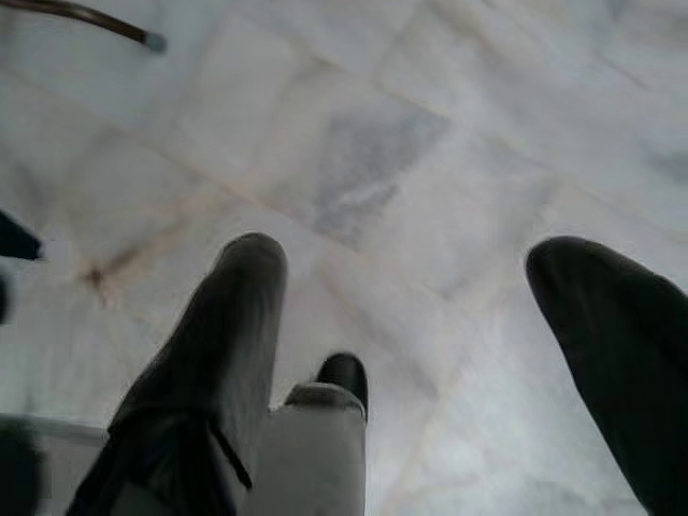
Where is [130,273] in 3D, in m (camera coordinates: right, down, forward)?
(-0.323, 0.033, 0.651)

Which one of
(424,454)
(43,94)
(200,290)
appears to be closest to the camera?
(200,290)

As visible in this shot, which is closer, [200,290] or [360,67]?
[200,290]

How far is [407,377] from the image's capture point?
596 millimetres

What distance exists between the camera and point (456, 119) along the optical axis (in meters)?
0.636

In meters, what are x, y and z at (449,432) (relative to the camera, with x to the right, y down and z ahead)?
(0.143, 0.244, 0.580)

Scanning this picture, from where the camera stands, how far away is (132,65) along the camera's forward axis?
0.753 m

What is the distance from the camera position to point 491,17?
2.141 ft

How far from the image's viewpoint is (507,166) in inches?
24.48

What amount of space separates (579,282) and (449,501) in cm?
58.5

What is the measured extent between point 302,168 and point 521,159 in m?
0.320

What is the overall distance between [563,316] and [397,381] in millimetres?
534

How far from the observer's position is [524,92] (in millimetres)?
634

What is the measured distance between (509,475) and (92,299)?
2.123 ft

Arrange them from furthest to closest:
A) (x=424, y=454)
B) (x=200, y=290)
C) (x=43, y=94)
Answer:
(x=43, y=94) → (x=424, y=454) → (x=200, y=290)

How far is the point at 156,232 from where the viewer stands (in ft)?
2.152

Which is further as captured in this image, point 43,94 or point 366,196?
point 43,94

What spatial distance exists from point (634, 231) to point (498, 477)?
0.387 metres

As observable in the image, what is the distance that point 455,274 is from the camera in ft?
1.998

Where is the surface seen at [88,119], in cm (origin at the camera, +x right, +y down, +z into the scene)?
(-45.1, -23.3, 76.0)

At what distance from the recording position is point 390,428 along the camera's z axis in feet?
1.930

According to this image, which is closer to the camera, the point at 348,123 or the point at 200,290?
the point at 200,290

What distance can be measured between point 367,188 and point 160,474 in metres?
0.588
